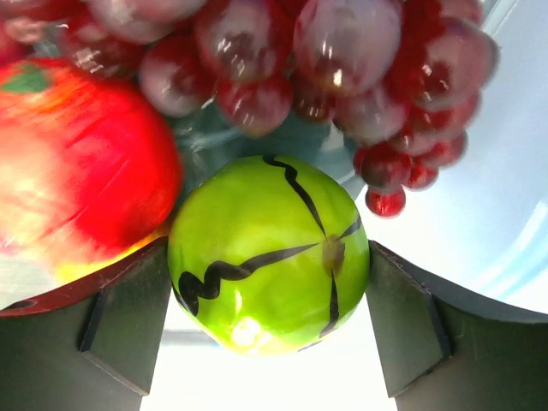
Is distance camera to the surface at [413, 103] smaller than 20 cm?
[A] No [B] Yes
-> B
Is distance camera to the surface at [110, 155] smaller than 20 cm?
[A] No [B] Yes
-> B
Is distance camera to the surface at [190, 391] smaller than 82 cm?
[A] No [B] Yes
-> B
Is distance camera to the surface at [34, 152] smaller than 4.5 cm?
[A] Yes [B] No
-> B
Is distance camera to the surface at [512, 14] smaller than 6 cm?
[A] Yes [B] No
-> B
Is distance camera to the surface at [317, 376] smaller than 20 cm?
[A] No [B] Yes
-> A
